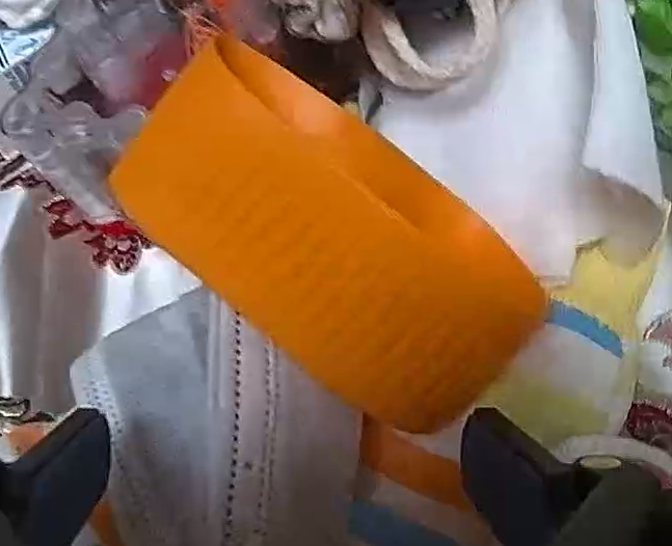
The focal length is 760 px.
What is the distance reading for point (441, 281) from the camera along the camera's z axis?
134mm

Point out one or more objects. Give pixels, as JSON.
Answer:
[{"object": "face mask", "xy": [211, 426]}, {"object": "striped cloth", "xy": [585, 343]}]

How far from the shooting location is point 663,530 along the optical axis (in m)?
0.08

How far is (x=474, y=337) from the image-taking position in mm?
138

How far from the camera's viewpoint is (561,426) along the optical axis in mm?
152

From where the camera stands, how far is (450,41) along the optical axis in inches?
5.94

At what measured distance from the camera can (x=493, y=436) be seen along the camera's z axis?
118mm

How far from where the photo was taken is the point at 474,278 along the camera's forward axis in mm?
135
